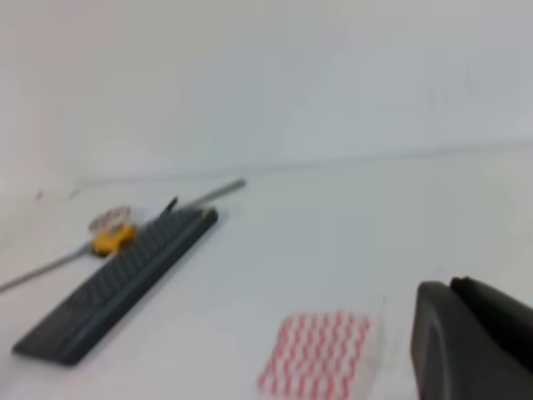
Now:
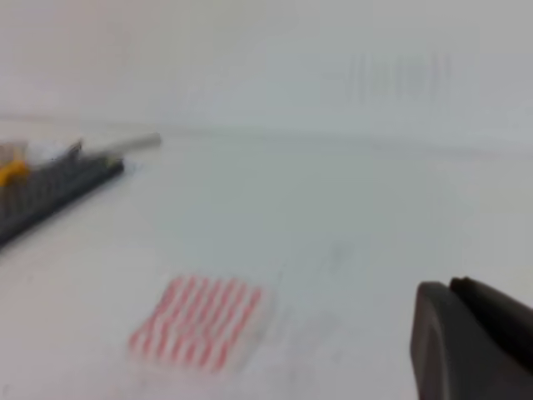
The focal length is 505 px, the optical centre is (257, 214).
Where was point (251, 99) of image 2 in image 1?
[322, 129]
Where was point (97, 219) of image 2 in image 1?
[204, 270]
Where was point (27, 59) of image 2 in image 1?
[116, 131]
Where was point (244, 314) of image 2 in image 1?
[356, 346]
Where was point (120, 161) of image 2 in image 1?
[213, 210]
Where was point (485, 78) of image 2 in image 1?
out of view
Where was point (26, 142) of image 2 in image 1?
[128, 207]
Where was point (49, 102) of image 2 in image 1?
[141, 165]
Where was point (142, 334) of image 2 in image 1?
[268, 376]
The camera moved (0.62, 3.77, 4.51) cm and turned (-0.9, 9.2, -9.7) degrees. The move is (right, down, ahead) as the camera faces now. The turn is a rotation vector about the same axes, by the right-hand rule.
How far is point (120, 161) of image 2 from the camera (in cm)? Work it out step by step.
Match in image 1: (213, 210)
Lens distortion: small
With the camera's turn undone = (213, 210) rotated by (0.9, -9.2, 9.7) degrees = (132, 187)
Shift in y = 187 − 161 = 26 px
Pixels from centre = 187 − 214 = -27 px
Depth = (focal length × move down − pixels from centre × move ahead) ÷ shift = (505 × 3.77 − (-27) × 4.51) ÷ 26 = (1903.85 − (-121.77)) ÷ 26 = 2025.62 ÷ 26 = 77.9 cm
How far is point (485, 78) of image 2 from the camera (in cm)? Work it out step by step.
Match in image 1: out of view, so can't triangulate
Depth by eye ≈ 71.8 cm
